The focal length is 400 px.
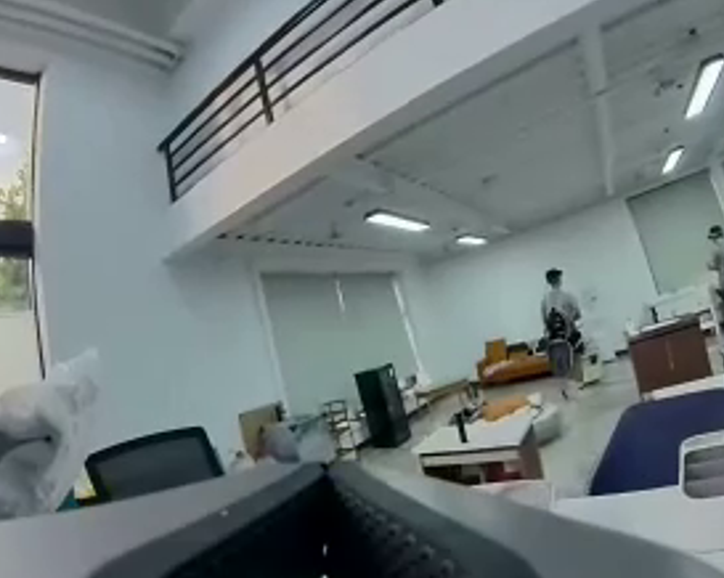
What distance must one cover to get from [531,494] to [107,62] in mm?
5044

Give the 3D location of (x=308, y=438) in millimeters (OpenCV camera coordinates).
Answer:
(-494, 1440, 3695)

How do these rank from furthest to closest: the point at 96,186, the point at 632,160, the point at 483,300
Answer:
the point at 483,300 > the point at 632,160 > the point at 96,186

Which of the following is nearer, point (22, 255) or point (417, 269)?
point (22, 255)

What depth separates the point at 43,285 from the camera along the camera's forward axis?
2693 mm

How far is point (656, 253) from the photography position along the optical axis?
5123 mm

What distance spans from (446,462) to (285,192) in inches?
83.18

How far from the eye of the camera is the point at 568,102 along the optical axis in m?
2.845

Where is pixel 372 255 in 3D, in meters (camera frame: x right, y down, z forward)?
(0.172, -0.524, 6.315)

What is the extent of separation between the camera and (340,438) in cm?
464.6

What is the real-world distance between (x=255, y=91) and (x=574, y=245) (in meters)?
4.978

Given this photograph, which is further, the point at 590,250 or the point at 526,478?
the point at 590,250

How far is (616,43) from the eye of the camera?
7.201 ft

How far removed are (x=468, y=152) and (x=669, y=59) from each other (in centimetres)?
181.6

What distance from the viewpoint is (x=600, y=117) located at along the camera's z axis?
114.91 inches

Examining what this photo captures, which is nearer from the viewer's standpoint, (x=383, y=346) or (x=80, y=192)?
(x=80, y=192)

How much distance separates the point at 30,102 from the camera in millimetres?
3007

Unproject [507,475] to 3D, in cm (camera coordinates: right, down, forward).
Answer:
(86.1, 109.8, 219.6)

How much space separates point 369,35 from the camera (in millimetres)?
2409

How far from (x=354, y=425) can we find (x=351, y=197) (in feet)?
9.337

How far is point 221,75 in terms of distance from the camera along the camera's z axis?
11.160 ft

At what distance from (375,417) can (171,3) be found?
544.4cm

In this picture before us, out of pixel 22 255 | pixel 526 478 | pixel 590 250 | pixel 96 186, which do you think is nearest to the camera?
pixel 526 478
